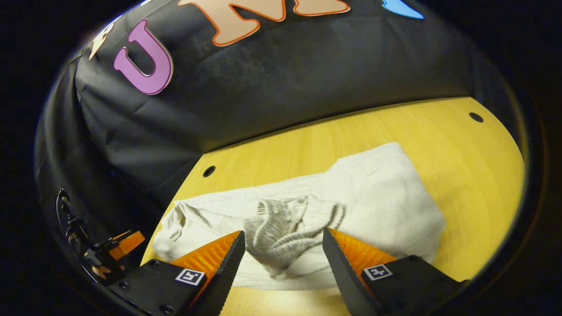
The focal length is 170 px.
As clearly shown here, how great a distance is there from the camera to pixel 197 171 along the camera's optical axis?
580 mm

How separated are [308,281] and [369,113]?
466mm

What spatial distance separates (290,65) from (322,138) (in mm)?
224

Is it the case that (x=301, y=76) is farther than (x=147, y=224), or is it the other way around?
(x=147, y=224)

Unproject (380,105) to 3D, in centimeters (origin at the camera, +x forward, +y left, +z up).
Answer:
(39.5, -29.0, 17.8)

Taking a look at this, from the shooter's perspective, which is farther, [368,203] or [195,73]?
[195,73]

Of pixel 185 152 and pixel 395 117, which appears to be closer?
pixel 395 117

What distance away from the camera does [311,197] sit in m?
0.24

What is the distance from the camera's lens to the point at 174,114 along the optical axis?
445 mm

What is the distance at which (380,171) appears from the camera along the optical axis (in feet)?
0.63

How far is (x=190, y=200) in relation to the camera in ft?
1.41

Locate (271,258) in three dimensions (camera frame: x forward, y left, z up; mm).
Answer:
(148, 10, -124)

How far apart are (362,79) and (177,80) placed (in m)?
0.50

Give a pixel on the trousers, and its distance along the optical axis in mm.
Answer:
[383,192], 166 mm

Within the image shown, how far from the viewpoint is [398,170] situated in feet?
0.59

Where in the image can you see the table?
[465, 145]

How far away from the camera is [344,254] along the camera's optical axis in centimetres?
9.2

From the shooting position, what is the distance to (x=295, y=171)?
13.98 inches

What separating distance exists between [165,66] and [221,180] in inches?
16.59

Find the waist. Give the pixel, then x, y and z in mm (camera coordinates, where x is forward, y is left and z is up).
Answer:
(279, 227), at (190, 1, -99)
